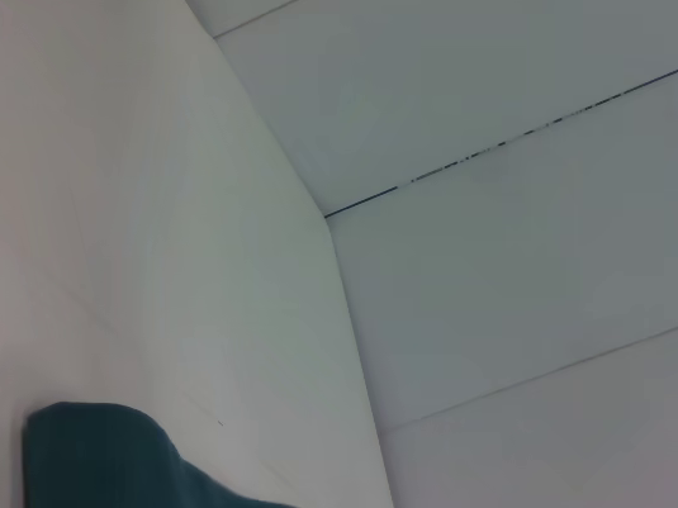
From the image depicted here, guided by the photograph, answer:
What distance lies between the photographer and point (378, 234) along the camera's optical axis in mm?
1185

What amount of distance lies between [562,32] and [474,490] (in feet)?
1.983

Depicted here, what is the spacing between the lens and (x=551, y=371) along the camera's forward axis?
0.960 m

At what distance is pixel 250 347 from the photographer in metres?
0.645

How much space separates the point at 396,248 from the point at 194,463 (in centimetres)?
72.5

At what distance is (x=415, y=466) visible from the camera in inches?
38.12

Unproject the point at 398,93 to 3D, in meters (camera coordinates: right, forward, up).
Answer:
(0.082, 1.063, 0.222)

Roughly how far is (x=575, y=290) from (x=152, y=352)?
2.231ft

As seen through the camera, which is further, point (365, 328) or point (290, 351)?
point (365, 328)

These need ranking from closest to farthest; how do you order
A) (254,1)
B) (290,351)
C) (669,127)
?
1. (290,351)
2. (254,1)
3. (669,127)

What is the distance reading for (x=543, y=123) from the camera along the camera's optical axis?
115.3cm

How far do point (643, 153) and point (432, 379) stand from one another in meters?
0.427

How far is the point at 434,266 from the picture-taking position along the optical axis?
111.6 cm

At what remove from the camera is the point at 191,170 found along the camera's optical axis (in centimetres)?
67.0

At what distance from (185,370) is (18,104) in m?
0.193

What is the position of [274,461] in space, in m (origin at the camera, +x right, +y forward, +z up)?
(-0.050, 0.602, -0.161)

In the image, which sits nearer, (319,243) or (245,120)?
(245,120)

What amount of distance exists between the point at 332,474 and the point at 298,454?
9.4cm

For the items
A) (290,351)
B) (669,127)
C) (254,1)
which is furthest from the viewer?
(669,127)

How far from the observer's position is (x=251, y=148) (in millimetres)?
915

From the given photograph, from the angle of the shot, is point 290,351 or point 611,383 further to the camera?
point 611,383

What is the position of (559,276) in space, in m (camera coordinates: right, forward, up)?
(0.291, 1.026, -0.030)

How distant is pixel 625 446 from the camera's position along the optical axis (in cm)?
87.8
